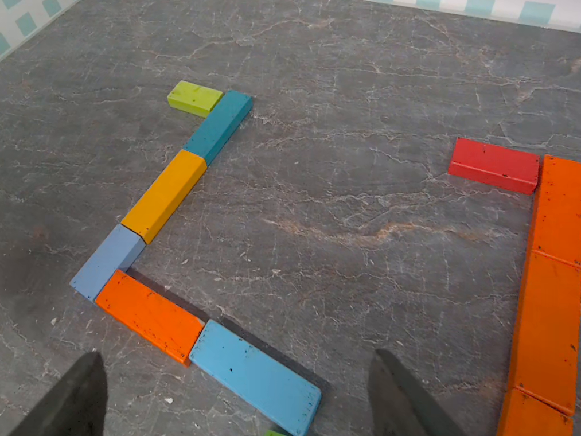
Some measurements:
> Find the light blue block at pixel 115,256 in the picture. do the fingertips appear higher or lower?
lower
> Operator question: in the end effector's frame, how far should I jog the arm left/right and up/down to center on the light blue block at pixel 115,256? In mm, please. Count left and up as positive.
105, -121
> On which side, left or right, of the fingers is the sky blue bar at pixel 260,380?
right
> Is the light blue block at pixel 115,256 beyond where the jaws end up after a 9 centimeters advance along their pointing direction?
yes
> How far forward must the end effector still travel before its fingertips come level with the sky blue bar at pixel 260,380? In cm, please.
10.2
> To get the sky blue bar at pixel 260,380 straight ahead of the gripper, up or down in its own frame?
down
